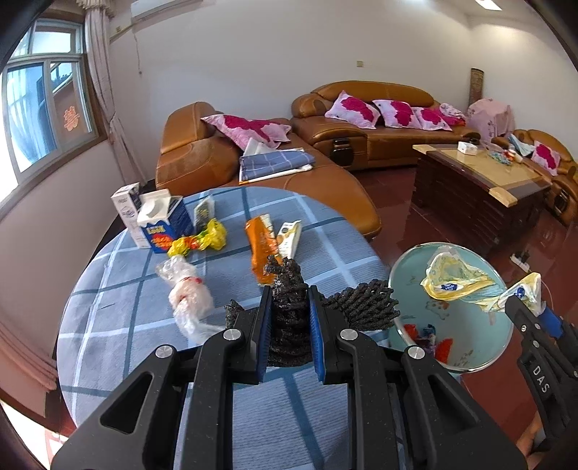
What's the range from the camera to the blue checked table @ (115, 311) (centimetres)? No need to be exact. 27
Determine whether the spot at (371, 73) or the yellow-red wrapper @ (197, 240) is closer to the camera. yellow-red wrapper @ (197, 240)
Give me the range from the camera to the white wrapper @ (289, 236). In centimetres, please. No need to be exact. 33
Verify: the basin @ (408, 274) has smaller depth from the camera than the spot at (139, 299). No
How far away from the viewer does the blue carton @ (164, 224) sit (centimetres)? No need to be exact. 33
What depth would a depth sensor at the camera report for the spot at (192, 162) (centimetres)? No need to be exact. 103
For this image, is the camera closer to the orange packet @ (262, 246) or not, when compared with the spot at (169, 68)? Yes
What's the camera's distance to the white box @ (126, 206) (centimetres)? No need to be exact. 33
